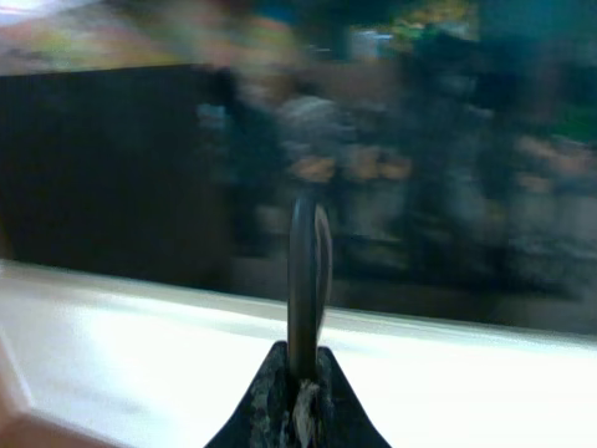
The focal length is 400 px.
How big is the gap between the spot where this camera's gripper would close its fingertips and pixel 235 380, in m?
0.600

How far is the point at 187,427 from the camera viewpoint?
29.45 inches

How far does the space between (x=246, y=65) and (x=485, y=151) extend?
410 mm

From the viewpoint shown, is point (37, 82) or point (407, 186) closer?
point (407, 186)

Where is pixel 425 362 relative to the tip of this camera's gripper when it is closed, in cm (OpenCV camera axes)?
(15.0, 13.0, 38.0)

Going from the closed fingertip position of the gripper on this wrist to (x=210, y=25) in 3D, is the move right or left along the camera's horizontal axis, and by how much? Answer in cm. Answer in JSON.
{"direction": "left", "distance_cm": 15.0}

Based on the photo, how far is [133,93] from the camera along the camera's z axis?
2.414 feet

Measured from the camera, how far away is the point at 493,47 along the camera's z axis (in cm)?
55.6

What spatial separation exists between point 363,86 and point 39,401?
101.8cm

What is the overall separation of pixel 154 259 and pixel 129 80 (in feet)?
1.131

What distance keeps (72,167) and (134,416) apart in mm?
514

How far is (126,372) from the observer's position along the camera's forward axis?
30.32 inches

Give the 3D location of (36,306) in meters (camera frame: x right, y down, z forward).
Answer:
(-0.529, 0.167, 0.820)

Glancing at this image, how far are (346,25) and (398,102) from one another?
14.2cm

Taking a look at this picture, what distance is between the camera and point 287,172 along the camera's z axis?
0.715 metres

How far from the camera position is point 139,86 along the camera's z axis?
72.9 centimetres

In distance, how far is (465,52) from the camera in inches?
22.40

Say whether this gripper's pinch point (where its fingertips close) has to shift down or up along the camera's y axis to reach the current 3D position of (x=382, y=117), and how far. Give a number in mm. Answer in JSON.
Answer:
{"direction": "up", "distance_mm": 202}

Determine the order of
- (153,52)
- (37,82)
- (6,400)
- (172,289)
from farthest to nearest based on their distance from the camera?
1. (6,400)
2. (37,82)
3. (153,52)
4. (172,289)

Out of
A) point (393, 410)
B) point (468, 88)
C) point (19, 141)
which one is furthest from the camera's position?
point (19, 141)

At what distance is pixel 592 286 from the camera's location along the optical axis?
0.595 metres

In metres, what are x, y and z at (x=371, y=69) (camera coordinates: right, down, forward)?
(0.112, -0.238, 0.616)

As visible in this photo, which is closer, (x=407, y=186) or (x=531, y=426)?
(x=531, y=426)

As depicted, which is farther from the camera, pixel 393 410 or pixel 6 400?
pixel 6 400

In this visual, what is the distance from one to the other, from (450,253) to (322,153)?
26.9 centimetres

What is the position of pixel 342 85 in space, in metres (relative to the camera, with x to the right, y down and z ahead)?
(0.070, -0.220, 0.638)

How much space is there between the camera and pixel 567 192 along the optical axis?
57.4 centimetres
